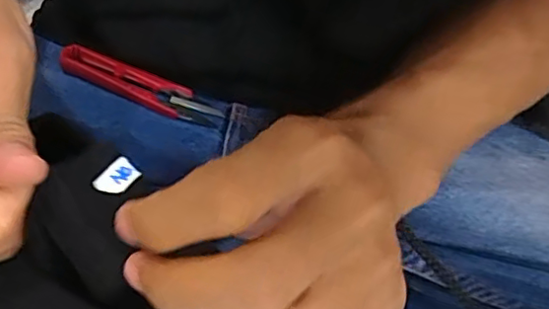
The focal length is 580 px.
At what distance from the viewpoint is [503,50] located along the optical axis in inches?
12.68

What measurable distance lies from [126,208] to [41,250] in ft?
0.158

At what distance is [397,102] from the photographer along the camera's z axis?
279 mm

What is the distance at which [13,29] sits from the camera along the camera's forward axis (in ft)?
0.676

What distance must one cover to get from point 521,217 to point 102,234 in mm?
216

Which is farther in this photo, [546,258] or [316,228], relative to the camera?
[546,258]

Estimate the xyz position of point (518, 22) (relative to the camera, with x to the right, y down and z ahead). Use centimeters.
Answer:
(12.1, -6.9, 32.8)

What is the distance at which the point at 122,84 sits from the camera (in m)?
0.334

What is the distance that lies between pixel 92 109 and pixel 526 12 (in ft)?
0.771

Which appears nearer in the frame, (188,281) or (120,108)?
(188,281)

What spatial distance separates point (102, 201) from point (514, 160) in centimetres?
23.9

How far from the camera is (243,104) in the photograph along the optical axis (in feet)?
1.151

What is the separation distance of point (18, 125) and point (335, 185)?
10.9 centimetres

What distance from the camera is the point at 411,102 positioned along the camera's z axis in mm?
282

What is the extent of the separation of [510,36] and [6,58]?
0.250 metres

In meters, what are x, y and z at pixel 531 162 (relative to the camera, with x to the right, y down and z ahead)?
(0.134, 0.003, 0.350)

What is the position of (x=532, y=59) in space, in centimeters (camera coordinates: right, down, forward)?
(12.9, -5.0, 33.3)

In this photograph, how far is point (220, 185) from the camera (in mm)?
164

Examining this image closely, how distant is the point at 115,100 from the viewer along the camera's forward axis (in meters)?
0.328

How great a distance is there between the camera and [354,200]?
0.186m

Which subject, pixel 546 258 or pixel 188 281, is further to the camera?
pixel 546 258
